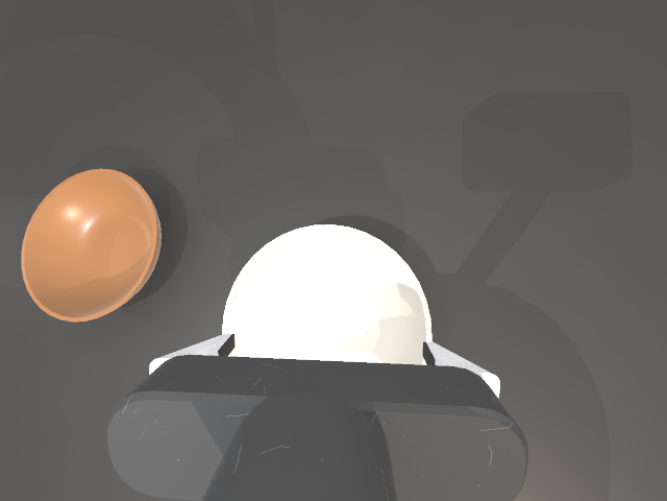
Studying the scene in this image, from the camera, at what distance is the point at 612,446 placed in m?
0.190

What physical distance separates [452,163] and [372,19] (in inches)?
5.85

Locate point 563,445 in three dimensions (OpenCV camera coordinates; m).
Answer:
(0.143, 0.121, 0.194)

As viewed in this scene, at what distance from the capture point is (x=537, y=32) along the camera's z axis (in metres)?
0.243

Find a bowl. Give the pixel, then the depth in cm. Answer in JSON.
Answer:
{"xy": [328, 301], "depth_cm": 22.9}

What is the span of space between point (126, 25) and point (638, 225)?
475 mm

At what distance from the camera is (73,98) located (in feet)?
1.014

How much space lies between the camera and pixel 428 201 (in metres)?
0.234

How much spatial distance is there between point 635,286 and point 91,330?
0.406 metres

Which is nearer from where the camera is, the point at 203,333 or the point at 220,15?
the point at 203,333

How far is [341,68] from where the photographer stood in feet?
0.872

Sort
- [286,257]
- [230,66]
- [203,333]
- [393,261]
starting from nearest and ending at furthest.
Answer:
[393,261]
[286,257]
[203,333]
[230,66]

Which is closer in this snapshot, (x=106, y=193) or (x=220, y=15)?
(x=106, y=193)

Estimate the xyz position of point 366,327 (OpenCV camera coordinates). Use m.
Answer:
(0.023, 0.054, 0.222)

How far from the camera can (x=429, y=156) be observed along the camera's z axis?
0.240 meters

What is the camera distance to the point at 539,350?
20.5 centimetres

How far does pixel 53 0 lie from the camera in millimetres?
338

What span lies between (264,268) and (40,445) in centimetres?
24.2
